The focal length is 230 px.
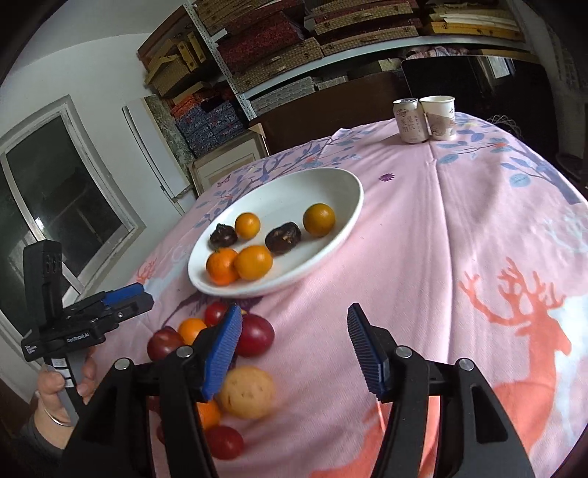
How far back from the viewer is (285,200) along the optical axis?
0.373 metres

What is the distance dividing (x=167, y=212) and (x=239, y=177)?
1015 mm

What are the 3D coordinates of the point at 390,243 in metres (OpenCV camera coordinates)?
(0.097, -0.008, 0.217)

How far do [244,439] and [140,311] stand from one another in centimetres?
14.9

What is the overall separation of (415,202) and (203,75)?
5.802ft

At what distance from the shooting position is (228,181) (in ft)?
2.311

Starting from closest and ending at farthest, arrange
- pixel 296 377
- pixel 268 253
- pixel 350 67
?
1. pixel 296 377
2. pixel 268 253
3. pixel 350 67

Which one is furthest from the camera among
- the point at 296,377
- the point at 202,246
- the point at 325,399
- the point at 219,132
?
the point at 219,132

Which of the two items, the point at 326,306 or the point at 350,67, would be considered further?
the point at 350,67

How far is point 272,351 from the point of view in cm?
18.1

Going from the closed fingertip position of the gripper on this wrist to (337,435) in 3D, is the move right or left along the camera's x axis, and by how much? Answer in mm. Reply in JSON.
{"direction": "right", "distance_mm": 25}

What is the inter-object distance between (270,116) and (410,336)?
135.4 cm

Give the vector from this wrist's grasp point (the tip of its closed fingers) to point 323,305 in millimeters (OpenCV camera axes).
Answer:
(23, 12, 69)

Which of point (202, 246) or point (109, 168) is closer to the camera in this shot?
point (202, 246)

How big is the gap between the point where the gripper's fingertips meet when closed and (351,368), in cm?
6.1

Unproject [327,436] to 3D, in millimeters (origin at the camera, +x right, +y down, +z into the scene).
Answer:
(20, 117, 106)

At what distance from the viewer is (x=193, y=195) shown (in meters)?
1.585

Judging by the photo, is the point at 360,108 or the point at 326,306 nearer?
the point at 326,306

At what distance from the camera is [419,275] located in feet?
0.562

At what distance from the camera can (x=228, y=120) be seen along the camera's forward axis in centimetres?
129.7

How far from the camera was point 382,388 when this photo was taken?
63 mm

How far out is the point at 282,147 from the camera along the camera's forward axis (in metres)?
1.251

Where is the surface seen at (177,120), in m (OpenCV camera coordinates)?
(-0.910, -0.997, 1.353)

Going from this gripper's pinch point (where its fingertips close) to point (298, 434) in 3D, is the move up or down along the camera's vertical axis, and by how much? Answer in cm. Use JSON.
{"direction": "down", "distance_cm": 8.5}

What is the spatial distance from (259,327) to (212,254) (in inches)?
4.88

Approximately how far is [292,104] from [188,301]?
3.947ft

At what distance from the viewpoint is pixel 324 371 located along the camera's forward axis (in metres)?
0.148
